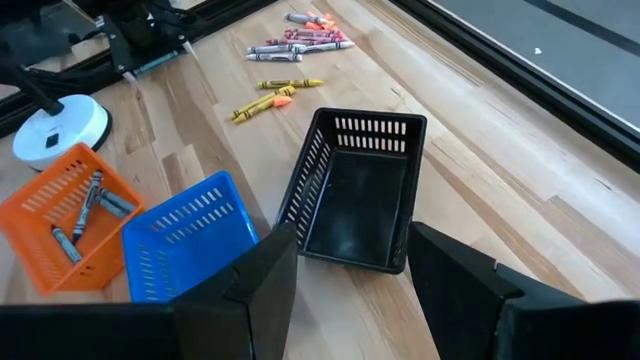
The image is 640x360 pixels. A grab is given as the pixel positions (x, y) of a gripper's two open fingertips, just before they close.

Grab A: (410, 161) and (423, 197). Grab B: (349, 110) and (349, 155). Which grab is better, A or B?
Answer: B

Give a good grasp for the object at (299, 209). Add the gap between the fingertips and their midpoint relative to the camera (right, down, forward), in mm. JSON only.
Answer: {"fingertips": [[290, 165], [338, 163]], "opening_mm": 51, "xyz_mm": [-13, -16, 339]}

